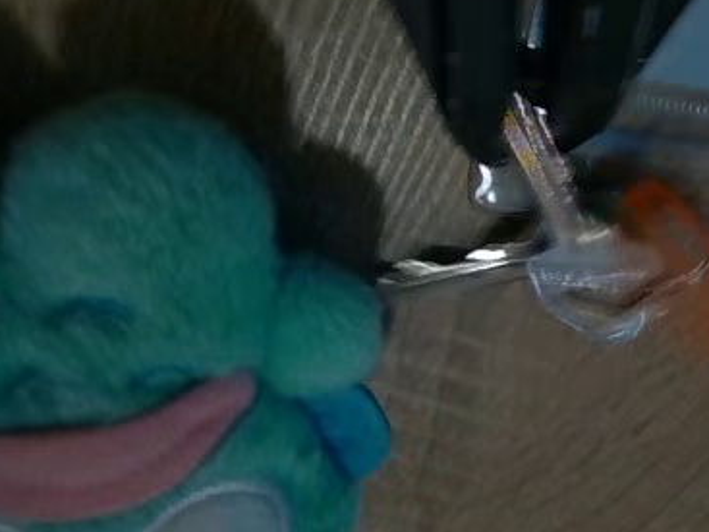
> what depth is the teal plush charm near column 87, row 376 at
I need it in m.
Estimated at 0.098 metres.
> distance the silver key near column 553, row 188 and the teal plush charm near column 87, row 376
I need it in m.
0.066 metres
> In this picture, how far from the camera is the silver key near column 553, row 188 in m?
Depth: 0.108 metres.
